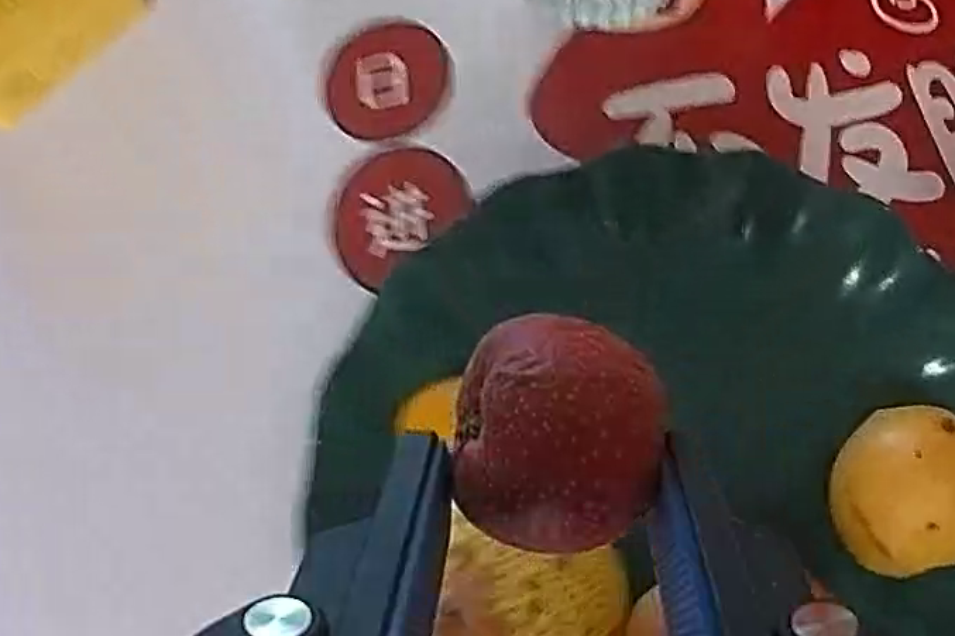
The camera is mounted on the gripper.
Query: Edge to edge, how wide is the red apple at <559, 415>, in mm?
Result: 28 millimetres or so.
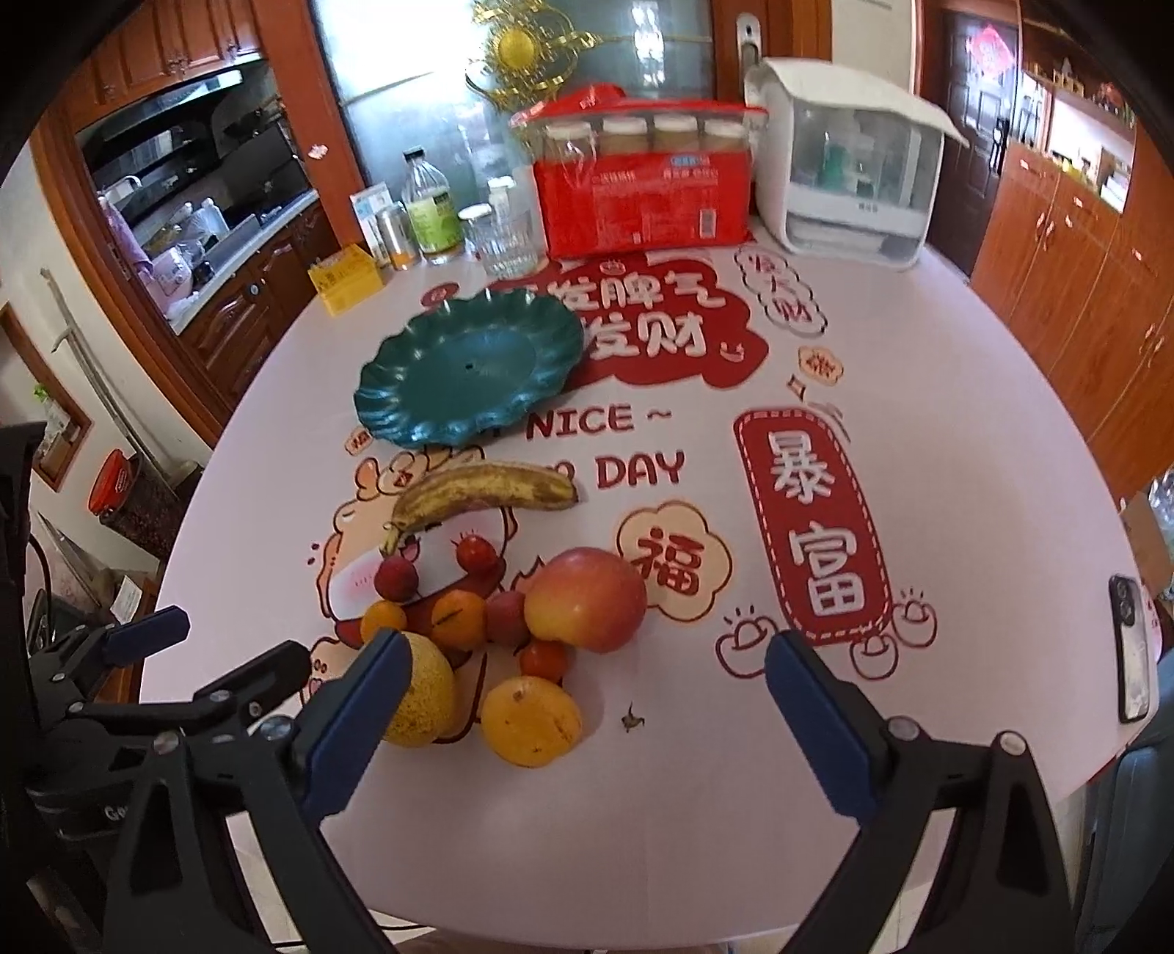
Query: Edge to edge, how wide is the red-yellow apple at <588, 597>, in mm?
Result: 67 millimetres or so.
